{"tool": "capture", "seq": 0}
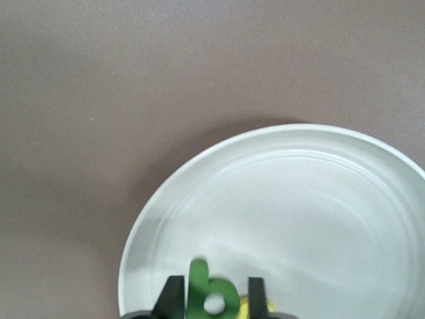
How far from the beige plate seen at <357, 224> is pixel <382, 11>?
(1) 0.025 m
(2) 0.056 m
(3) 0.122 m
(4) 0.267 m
3
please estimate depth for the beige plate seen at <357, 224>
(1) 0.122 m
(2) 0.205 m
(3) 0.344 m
2
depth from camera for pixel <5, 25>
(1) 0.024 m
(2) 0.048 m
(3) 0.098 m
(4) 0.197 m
4
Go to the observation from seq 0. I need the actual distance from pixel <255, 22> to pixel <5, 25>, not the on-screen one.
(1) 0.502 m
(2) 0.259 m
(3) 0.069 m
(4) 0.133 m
4
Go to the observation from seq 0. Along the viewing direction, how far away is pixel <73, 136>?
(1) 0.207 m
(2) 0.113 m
1
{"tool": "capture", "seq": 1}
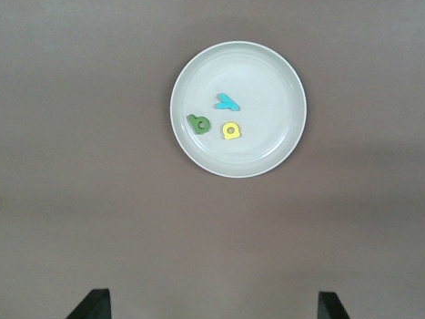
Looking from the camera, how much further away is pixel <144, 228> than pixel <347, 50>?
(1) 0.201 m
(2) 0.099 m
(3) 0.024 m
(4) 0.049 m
2
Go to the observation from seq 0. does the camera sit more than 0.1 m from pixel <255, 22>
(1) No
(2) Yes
2
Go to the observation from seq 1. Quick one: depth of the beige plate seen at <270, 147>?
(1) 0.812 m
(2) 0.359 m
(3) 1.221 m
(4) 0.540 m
4
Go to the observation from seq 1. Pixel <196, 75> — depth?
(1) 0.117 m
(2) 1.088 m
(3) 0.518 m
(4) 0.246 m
3
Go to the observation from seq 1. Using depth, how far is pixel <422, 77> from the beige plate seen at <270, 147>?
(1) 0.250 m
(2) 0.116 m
1
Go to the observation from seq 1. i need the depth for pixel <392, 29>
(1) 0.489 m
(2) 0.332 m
1
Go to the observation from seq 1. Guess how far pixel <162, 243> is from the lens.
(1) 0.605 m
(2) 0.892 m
1
